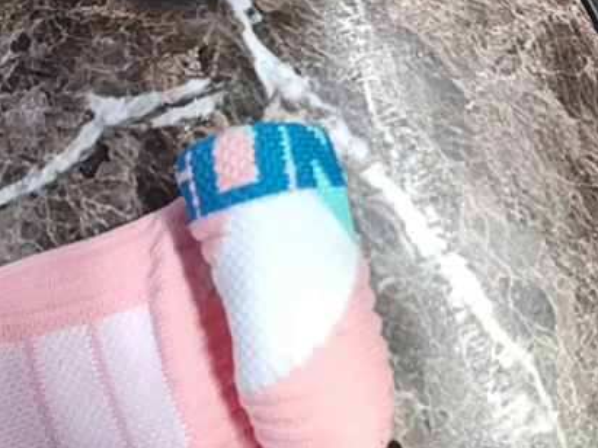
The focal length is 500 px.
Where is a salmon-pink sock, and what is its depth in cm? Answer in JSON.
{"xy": [262, 188], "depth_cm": 7.5}
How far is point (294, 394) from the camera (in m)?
0.072
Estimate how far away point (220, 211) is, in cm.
7.6
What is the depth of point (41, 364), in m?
0.083
